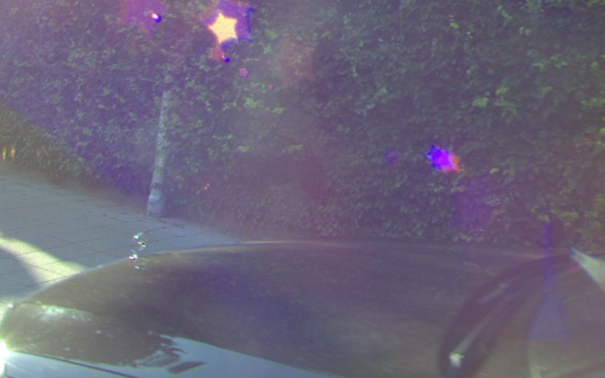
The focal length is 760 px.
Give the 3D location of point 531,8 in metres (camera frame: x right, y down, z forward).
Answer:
(1.50, -1.14, 4.88)

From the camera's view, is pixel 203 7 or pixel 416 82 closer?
pixel 416 82

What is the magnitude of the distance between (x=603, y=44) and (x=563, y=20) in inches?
12.1

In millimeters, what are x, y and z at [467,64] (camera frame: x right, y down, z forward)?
(1193, -865, 5437)

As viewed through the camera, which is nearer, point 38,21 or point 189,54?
point 189,54

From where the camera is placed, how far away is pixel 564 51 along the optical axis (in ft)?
16.8

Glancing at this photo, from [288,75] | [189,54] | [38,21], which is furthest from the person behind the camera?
[38,21]

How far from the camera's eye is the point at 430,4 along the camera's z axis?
218 inches

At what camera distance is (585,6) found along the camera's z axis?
16.3ft

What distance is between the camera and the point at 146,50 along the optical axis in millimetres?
6790

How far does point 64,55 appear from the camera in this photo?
764 centimetres

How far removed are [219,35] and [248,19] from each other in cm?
32

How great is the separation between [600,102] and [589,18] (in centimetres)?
53

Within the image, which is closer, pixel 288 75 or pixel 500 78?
pixel 500 78

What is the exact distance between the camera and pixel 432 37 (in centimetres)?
580

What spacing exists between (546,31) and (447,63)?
74 centimetres

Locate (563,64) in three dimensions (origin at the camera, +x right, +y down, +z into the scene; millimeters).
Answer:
(1762, -814, 5076)

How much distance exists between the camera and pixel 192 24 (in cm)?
662

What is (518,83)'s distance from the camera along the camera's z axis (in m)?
5.24

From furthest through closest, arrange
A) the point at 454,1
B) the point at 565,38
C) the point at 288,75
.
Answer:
the point at 288,75, the point at 454,1, the point at 565,38

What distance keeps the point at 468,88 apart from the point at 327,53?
1256 mm

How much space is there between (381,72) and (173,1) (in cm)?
219

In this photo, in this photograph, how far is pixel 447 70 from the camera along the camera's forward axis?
5.60 m
